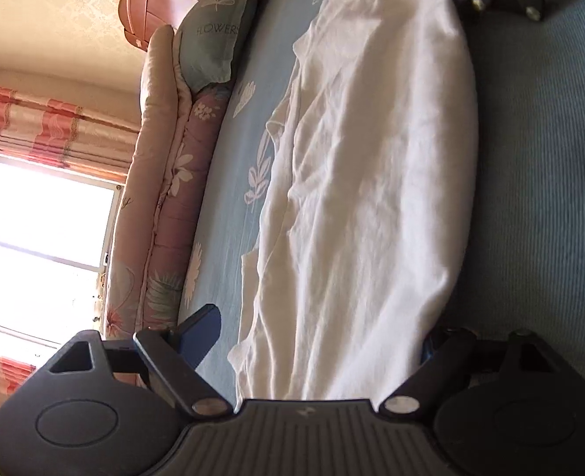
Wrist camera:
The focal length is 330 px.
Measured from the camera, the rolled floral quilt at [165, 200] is 840 millimeters away.
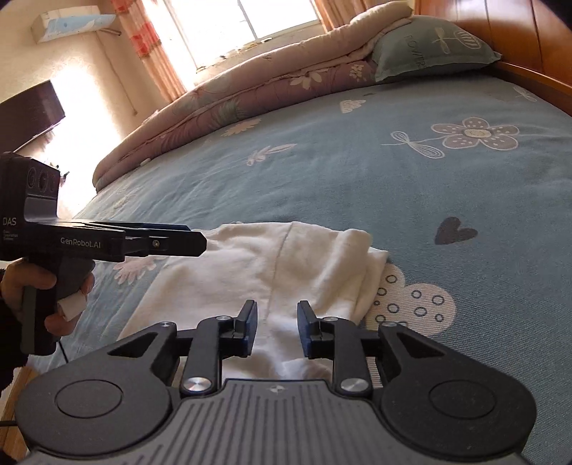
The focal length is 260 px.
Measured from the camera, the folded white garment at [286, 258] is 221 millimeters away.
